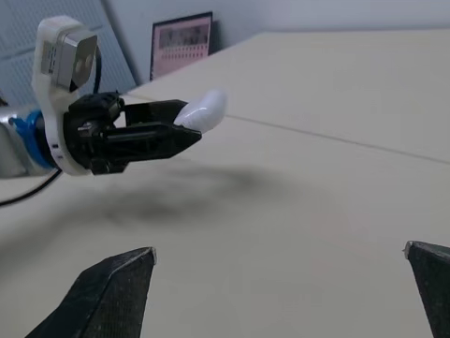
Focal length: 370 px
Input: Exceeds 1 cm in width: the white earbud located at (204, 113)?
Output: Yes
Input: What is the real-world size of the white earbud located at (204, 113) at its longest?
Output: 4.2 cm end to end.
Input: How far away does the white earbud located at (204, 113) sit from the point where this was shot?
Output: Around 28.4 cm.
